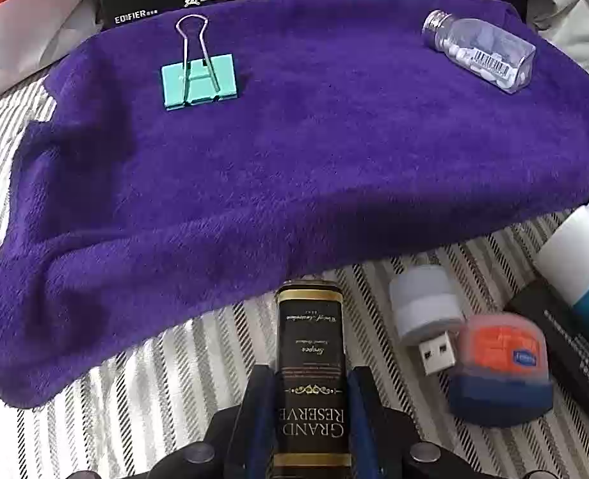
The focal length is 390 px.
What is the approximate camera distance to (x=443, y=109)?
0.21 meters

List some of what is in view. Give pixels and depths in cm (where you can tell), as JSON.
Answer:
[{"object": "clear plastic pill bottle", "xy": [479, 49]}, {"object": "mint-green binder clip", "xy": [200, 82], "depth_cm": 20.9}, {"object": "purple terry towel", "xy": [316, 141], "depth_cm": 19.0}]

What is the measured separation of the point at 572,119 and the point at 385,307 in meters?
0.21

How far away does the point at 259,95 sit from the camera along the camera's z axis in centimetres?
21.7

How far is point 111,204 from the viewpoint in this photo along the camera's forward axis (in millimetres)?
163

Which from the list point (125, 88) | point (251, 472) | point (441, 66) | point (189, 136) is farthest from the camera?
point (441, 66)

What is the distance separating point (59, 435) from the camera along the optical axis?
0.11 m

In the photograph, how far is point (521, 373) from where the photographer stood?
0.339 feet

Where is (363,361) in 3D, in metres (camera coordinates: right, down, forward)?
(0.023, 0.041, 0.128)

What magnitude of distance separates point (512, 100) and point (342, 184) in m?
0.15

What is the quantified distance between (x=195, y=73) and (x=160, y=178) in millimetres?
74

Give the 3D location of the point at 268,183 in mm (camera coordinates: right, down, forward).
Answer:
(-12, -25, 173)

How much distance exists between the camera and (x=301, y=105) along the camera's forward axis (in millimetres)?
210

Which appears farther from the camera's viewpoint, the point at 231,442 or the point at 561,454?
the point at 561,454

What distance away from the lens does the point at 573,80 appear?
8.39 inches

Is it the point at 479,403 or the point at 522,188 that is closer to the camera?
the point at 479,403

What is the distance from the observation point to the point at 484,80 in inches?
9.36

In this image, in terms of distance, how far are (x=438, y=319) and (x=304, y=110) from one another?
137 millimetres
